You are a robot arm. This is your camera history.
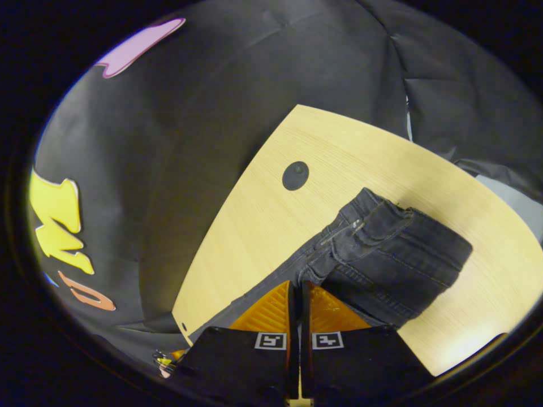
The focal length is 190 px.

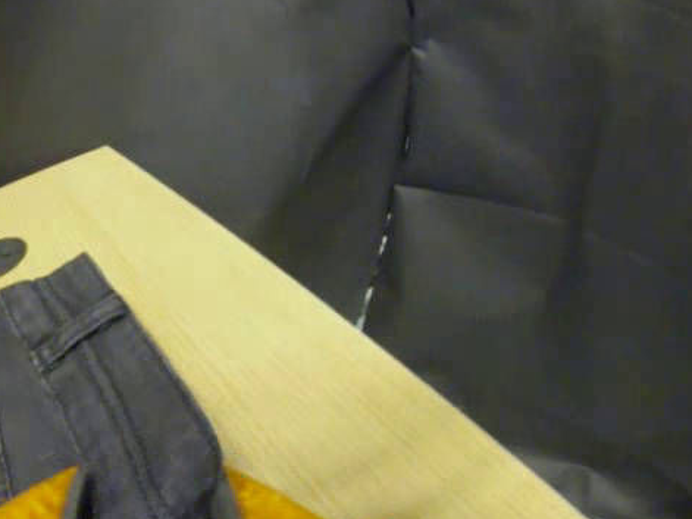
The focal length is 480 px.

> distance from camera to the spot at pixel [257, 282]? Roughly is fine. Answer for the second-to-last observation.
310 mm
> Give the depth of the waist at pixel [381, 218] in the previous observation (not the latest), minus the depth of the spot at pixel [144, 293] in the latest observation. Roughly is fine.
-57 mm
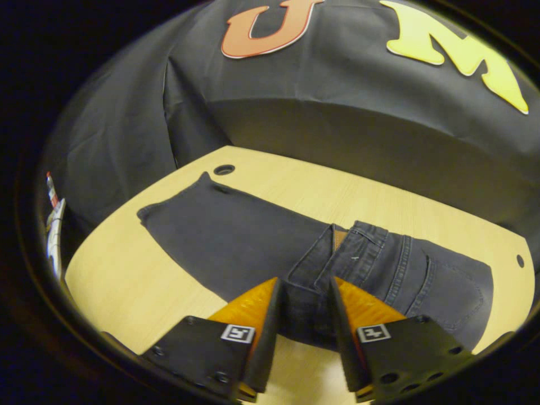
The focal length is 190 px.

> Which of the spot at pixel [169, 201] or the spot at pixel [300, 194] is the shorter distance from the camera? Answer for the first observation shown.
The spot at pixel [300, 194]
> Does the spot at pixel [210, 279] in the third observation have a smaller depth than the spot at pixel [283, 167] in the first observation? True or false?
True
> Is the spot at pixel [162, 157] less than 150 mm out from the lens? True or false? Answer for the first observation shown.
False
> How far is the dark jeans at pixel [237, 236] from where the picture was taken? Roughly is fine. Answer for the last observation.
258 mm
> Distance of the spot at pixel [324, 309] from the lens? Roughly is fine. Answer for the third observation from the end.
89 mm
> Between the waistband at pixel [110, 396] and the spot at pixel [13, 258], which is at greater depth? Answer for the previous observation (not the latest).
The spot at pixel [13, 258]
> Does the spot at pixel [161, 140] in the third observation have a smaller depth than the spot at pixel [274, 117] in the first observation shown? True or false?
False
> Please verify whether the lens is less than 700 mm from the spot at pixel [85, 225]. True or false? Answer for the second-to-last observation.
True
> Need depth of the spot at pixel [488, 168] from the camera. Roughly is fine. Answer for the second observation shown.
618 mm
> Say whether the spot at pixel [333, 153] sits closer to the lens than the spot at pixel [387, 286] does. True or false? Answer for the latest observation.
False
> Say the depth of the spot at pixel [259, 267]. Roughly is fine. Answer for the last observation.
212 mm
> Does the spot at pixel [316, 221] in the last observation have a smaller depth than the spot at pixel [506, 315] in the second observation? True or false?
True
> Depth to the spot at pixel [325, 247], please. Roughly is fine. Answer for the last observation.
218 mm
